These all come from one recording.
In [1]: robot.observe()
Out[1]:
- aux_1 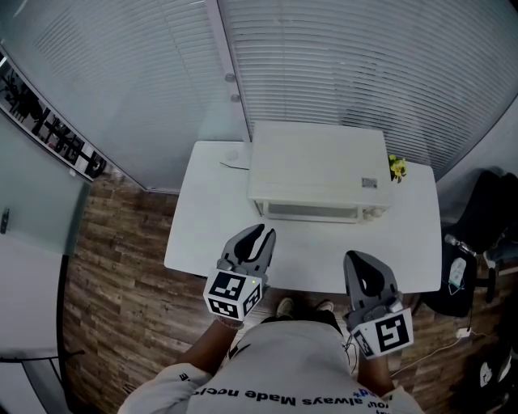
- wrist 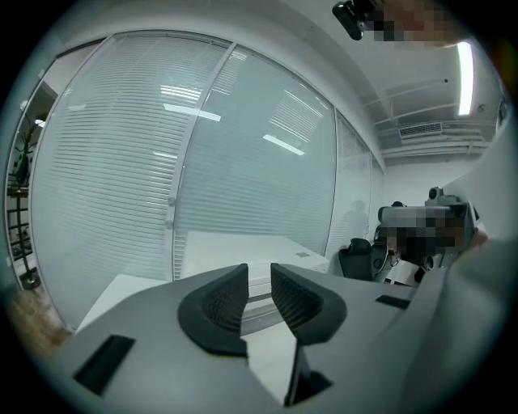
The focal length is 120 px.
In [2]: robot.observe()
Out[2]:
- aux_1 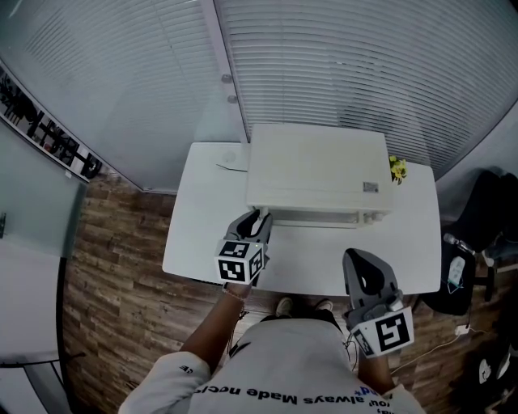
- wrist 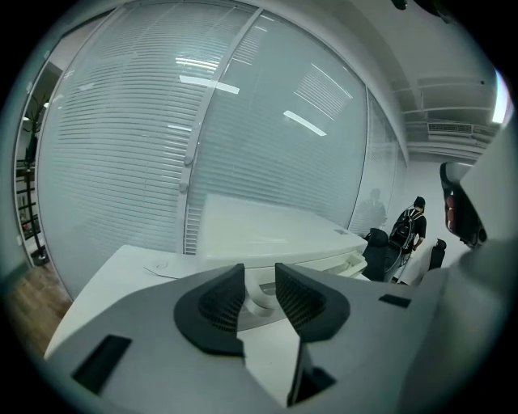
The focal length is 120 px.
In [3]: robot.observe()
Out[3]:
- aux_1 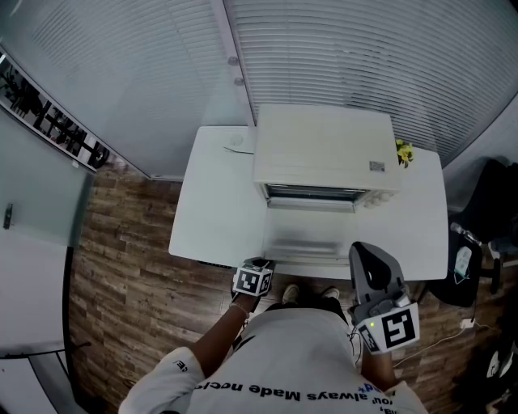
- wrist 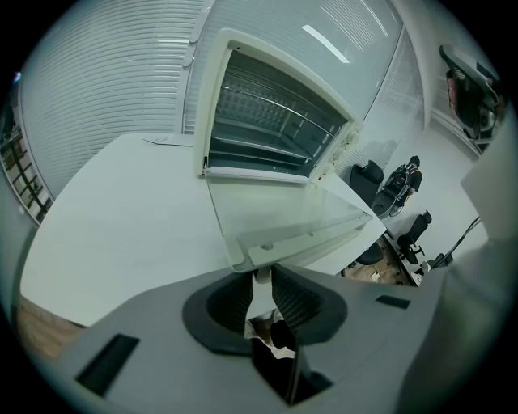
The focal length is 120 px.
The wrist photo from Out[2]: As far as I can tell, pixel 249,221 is 20.0 cm from the camera.
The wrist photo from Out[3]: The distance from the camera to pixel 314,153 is 34.9 cm.
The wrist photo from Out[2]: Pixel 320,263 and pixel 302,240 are 4.9 cm apart.
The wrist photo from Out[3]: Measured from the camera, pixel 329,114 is 25.6 cm away.
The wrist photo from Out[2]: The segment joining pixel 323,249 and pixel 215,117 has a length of 52.0 cm.
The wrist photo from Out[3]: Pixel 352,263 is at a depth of 108.7 cm.
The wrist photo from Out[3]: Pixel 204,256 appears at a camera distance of 15.9 cm.
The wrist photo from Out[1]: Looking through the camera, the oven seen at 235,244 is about 36.9 cm away.
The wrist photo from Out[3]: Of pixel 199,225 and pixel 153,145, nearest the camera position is pixel 199,225.
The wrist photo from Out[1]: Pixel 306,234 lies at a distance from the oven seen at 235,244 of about 57.2 cm.
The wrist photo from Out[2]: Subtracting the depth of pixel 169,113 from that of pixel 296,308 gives -24.1 cm.
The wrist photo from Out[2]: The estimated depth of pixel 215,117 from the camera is 38.1 cm.
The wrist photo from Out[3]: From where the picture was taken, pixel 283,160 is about 36.0 cm away.
